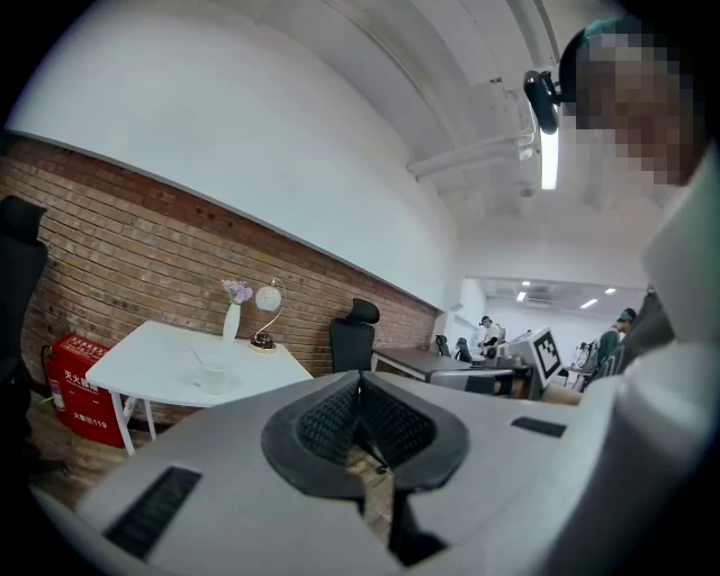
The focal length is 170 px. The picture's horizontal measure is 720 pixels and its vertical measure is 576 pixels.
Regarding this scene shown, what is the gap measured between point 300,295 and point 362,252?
58.5 cm

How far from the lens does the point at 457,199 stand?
2.420 meters

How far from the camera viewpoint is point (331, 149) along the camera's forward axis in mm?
1061

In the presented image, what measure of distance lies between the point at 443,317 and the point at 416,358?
142.1 centimetres

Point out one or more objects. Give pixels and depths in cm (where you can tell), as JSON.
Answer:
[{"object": "container", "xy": [212, 375], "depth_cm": 36.0}, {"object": "spoon", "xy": [198, 356]}]

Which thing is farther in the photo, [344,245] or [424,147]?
[424,147]

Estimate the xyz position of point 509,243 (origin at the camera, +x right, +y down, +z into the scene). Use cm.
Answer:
(263.0, -76.5, 239.3)

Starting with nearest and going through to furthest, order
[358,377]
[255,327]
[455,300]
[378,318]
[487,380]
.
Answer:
[358,377]
[487,380]
[255,327]
[378,318]
[455,300]

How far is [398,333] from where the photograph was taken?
2.063 metres

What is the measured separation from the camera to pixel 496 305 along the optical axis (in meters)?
4.910

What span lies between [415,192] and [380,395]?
2307mm

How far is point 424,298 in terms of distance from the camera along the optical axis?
219.6cm

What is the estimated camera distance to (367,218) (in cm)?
136.7

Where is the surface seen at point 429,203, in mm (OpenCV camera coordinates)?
(975, -1185, 2165)

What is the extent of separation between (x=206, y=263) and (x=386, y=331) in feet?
5.668

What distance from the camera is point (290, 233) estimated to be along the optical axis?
942 mm

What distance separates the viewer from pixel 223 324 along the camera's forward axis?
0.812 m

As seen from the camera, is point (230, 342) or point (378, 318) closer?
point (230, 342)
